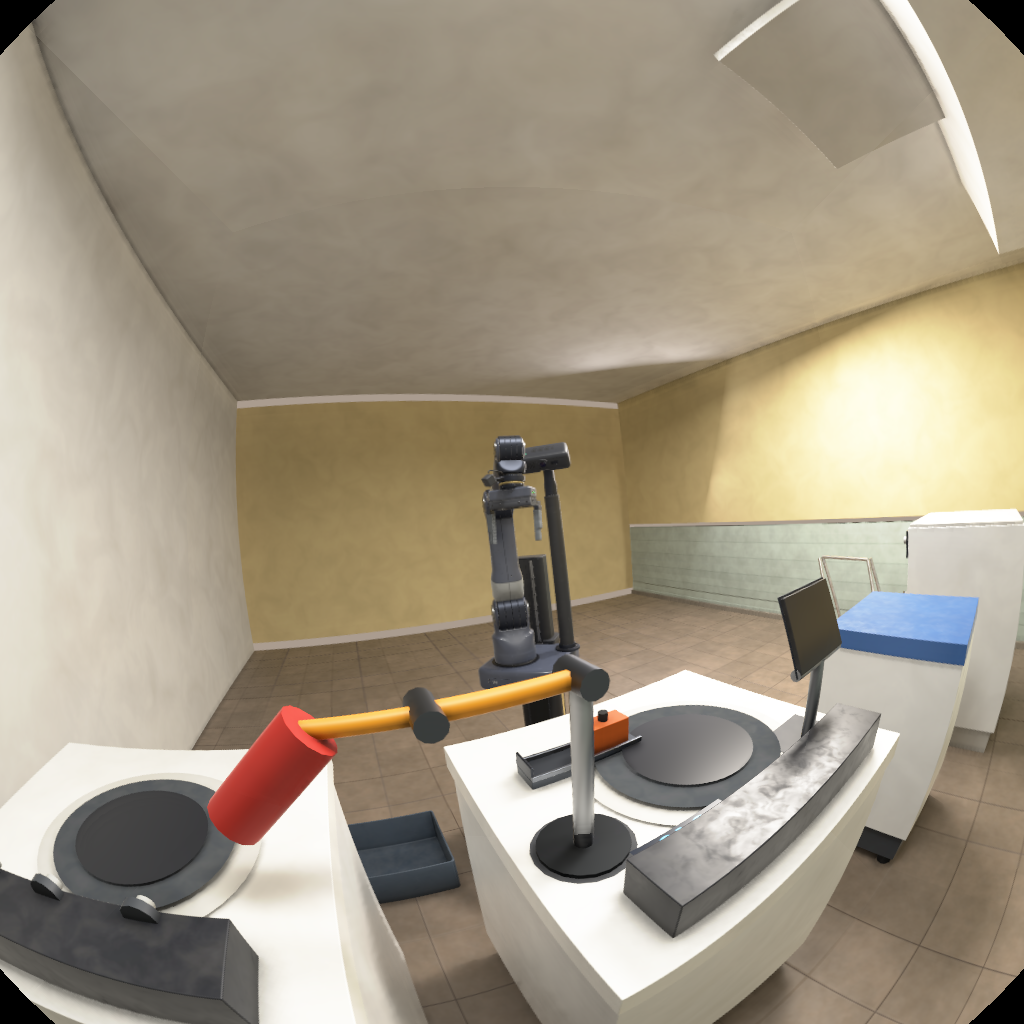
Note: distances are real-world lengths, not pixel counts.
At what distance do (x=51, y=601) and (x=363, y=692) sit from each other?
271.8cm

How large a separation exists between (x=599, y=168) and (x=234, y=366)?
3735 millimetres

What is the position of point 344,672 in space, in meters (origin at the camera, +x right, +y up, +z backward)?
(-1.698, -1.627, -3.745)

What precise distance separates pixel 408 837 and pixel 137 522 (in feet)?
7.688

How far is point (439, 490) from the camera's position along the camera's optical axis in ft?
18.978

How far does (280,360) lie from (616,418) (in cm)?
549.4

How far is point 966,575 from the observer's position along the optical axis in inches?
44.83

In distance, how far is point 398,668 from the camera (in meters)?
3.879

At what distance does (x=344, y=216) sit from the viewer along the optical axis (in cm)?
175.3

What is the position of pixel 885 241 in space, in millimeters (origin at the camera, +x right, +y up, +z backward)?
(2656, 1924, -1609)

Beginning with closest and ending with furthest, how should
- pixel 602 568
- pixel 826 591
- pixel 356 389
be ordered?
pixel 826 591, pixel 356 389, pixel 602 568

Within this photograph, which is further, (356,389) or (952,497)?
(356,389)

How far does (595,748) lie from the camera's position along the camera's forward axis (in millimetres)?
729

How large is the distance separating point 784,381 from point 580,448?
3559 millimetres

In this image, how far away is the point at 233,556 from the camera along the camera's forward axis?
4.018 meters

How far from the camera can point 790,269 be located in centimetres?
230.6

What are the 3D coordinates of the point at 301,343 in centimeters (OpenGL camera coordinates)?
(-193.3, 154.8, -324.6)

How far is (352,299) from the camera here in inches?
105.89

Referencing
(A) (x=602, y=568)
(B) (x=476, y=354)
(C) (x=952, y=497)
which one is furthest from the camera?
(A) (x=602, y=568)

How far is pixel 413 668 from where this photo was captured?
12.710 feet

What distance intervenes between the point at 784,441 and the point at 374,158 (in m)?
4.534

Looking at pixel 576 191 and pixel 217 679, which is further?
pixel 217 679

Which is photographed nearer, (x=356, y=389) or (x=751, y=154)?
(x=751, y=154)
